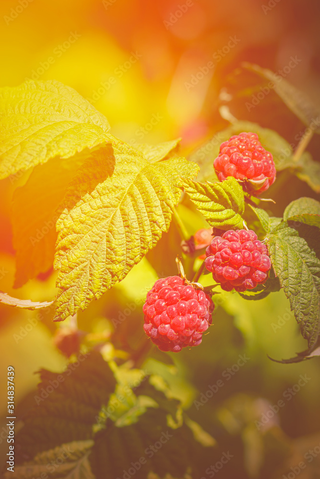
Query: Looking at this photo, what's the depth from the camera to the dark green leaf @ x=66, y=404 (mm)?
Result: Approximately 111mm.
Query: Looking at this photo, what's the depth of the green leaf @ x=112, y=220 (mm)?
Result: Approximately 83mm.
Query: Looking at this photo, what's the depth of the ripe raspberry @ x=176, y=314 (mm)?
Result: Approximately 82mm.
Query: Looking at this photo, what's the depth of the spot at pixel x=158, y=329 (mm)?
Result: Approximately 83mm.
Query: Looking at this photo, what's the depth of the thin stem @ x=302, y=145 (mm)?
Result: Approximately 129mm.
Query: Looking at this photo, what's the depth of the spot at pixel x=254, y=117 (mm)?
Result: Approximately 145mm.
